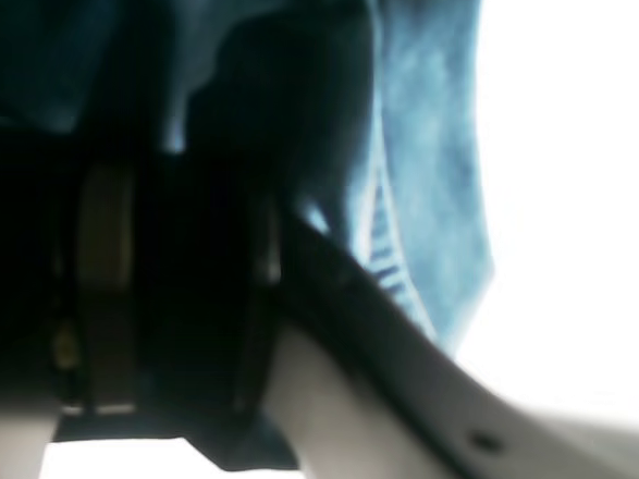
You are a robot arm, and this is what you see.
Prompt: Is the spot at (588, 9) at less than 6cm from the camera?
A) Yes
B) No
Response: B

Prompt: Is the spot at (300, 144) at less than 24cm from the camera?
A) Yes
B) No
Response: A

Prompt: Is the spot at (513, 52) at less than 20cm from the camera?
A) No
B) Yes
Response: B

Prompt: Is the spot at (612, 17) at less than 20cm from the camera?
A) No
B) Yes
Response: B

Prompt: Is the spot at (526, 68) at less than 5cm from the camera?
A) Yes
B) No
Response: B

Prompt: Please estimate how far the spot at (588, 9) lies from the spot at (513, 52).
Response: 1.4cm

